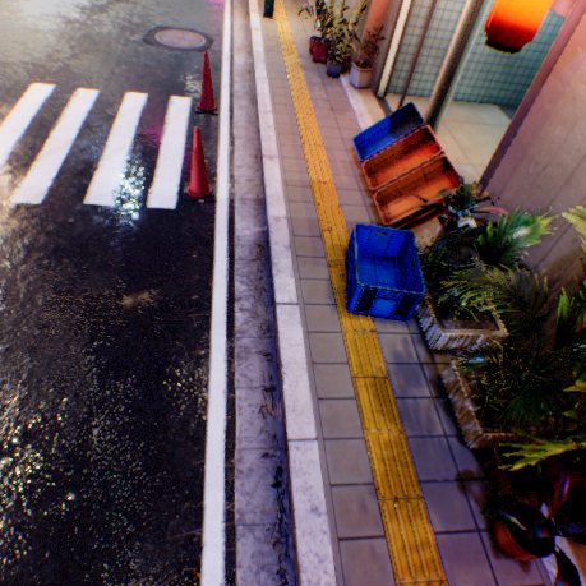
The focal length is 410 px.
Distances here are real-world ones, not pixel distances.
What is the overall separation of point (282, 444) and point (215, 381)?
815mm

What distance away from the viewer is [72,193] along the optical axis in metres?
5.01

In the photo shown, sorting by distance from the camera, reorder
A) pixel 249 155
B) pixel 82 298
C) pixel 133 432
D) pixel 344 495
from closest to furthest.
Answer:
1. pixel 344 495
2. pixel 133 432
3. pixel 82 298
4. pixel 249 155

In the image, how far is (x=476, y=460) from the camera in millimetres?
3122

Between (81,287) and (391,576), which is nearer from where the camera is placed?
(391,576)

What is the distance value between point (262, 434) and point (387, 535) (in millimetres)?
1153

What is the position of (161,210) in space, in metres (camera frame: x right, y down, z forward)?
(-1.61, -1.00, 5.04)

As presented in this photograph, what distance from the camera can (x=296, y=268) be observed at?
4338 mm

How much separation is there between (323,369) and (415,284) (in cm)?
130

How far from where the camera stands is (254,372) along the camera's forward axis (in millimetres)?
3614

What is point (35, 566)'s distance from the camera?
2427 millimetres

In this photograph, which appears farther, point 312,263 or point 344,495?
point 312,263

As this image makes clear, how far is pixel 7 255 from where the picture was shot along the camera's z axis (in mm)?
4170

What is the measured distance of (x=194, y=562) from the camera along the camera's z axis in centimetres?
256

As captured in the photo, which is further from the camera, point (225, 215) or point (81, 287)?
point (225, 215)

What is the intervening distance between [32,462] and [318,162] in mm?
4876

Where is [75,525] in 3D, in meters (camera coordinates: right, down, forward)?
(-1.45, 1.56, 2.61)

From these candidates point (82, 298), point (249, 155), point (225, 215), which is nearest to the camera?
point (82, 298)

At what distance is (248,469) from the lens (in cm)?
302

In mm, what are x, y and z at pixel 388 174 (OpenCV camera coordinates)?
(1272, -1568, 5596)

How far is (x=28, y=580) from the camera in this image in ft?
7.79

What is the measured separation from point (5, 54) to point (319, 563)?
9.36 metres

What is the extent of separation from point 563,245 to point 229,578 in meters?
3.50
